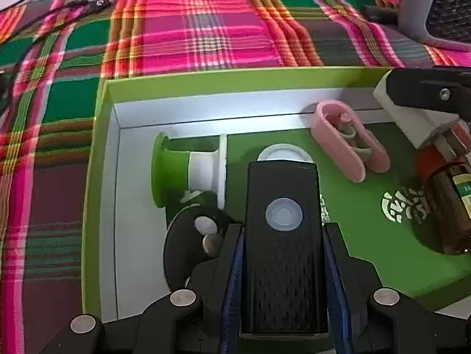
breadth of the pink clip seen at <335, 127> - 25 mm
the pink clip seen at <335, 127> longest dimension - 47 mm
